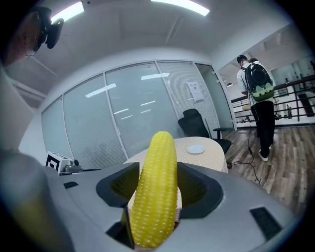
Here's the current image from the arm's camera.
- range to the surface at (195,62): 1.60 meters
- lens-to-black office chair at (197,121) distance: 1.31 meters
- the surface at (127,173) distance to camera: 0.07 meters
- distance the black office chair at (197,121) to the surface at (175,185): 1.43 meters
- the surface at (116,162) or the surface at (140,78) farther away: The surface at (140,78)
- which farther the surface at (117,100) or the surface at (209,119): The surface at (209,119)
- the surface at (175,185) depth value: 0.08 meters
